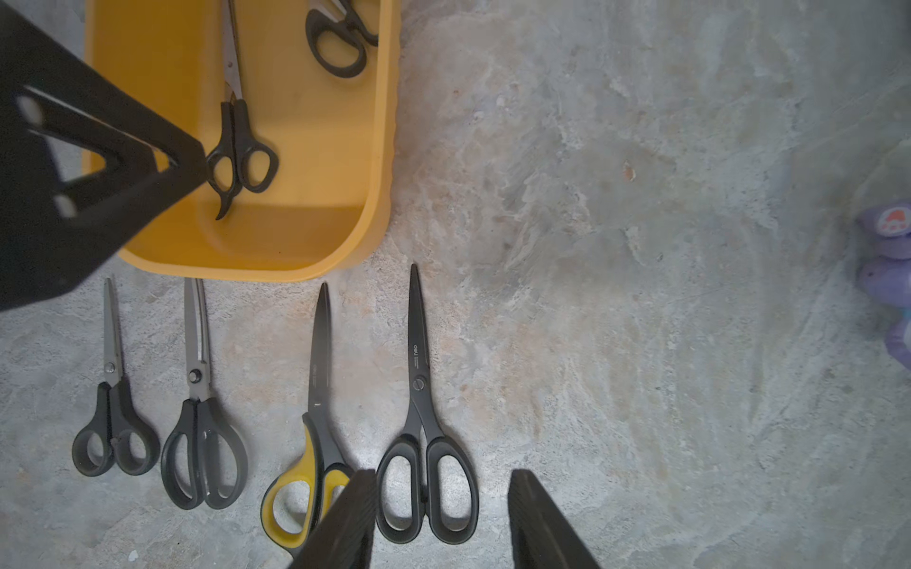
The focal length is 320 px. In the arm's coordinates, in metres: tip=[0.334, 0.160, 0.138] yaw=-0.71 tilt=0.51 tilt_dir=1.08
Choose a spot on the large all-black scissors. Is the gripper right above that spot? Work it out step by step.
Large all-black scissors: pixel (422, 417)
Going straight down, the gripper lands at: (464, 386)
Gap right in the image ≈ -0.028 m
Gap up in the image ≈ -0.019 m
Image right, in the arm's axes = (cos(yaw), sin(yaw)) = (cos(-0.71), sin(-0.71)) = (0.758, -0.652)
Image up, in the arm's axes = (-sin(yaw), cos(yaw)) = (0.652, 0.758)
Move = gap right · image right + gap up · image up = -0.028 · (0.758, -0.652) + (-0.019) · (0.652, 0.758) = (-0.034, 0.004) m
Goal = tip + move = (0.334, 0.160) + (-0.034, 0.004) = (0.300, 0.164) m
Distance to move = √((-0.034)² + 0.004²) = 0.034 m
Lined up (within 0.02 m)? 0.034 ≥ 0.02, so no
